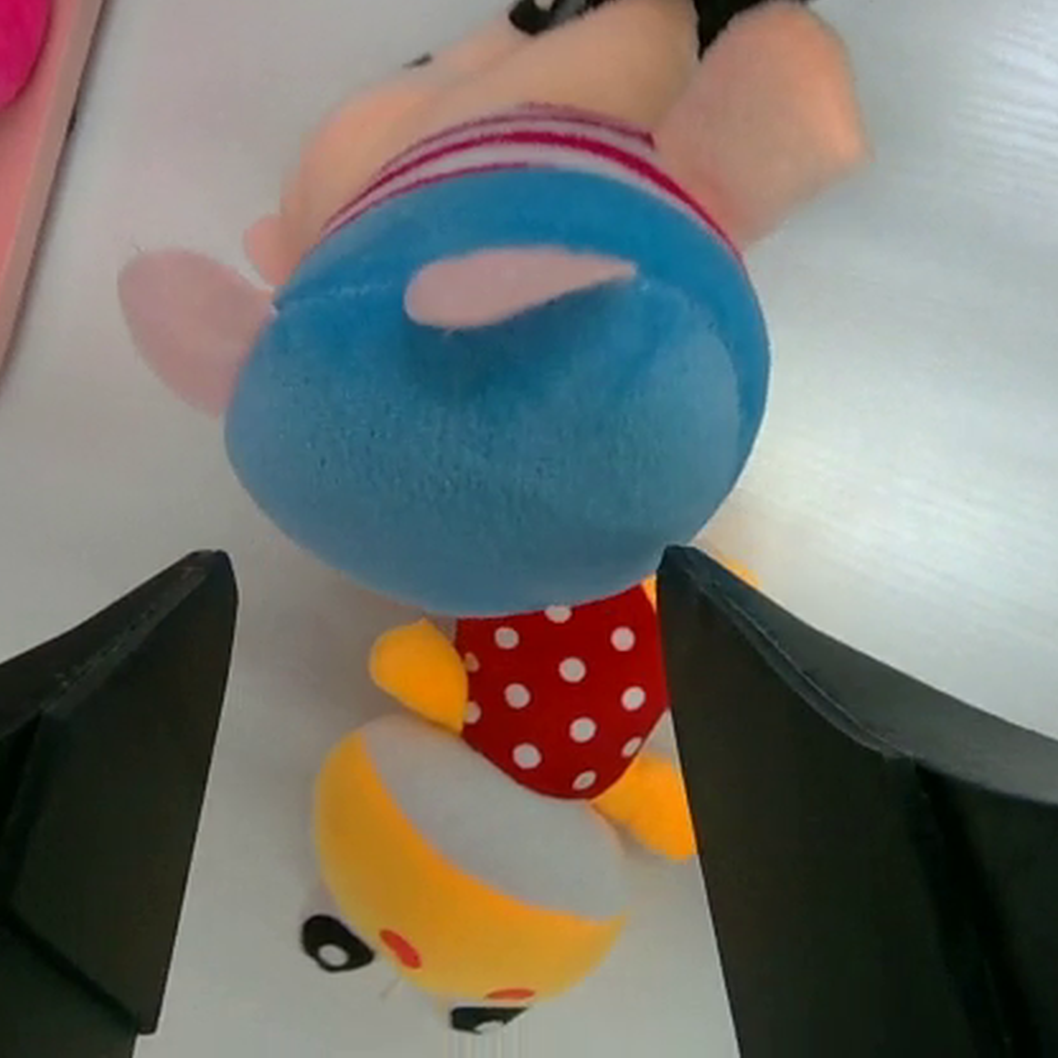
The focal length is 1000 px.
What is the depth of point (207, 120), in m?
0.416
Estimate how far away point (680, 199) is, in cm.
15.0
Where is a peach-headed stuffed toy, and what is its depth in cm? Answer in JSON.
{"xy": [492, 390], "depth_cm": 13.6}
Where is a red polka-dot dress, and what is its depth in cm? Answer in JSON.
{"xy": [565, 682], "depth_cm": 32.4}
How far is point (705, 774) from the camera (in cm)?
12.4
